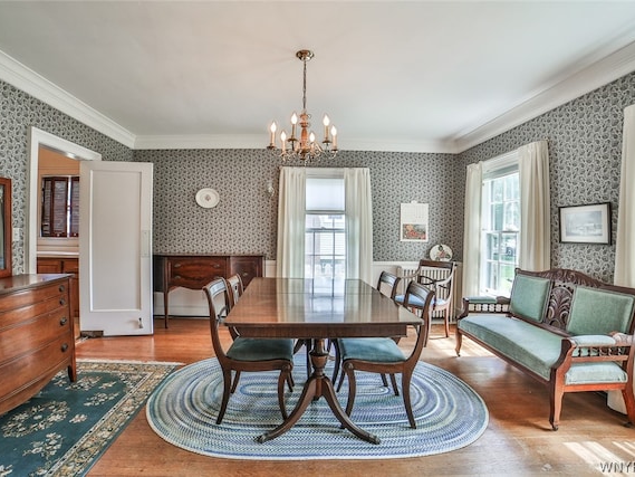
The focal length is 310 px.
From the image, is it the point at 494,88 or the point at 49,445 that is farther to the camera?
the point at 494,88

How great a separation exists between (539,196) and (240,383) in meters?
3.23

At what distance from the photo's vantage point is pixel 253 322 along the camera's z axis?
165 cm

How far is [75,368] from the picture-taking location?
2496mm

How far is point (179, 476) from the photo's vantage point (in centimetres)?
159

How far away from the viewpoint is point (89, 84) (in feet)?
9.29

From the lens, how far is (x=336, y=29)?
2.08 m

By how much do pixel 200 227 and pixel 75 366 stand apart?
7.66 ft

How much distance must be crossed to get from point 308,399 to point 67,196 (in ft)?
15.8

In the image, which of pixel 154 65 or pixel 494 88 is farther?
pixel 494 88

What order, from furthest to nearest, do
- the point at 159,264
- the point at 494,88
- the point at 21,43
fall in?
the point at 159,264, the point at 494,88, the point at 21,43

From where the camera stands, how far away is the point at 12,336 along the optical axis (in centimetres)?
189

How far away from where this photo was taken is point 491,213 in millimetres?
4090

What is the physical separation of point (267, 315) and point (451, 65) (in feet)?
7.94

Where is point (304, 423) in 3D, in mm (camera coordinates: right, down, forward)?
(-92, 1220, 2047)

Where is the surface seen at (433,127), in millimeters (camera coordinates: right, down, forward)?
(1487, -1422, 4058)

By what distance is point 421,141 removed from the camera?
4566 millimetres

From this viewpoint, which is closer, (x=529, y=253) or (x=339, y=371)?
(x=339, y=371)

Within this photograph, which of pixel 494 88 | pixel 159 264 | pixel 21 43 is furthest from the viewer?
pixel 159 264

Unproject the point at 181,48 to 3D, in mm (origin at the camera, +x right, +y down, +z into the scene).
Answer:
(-1011, -1404, 2274)

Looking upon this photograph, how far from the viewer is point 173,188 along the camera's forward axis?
4451 millimetres

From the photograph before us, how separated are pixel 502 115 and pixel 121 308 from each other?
4.94 m

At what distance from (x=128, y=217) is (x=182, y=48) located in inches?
86.8
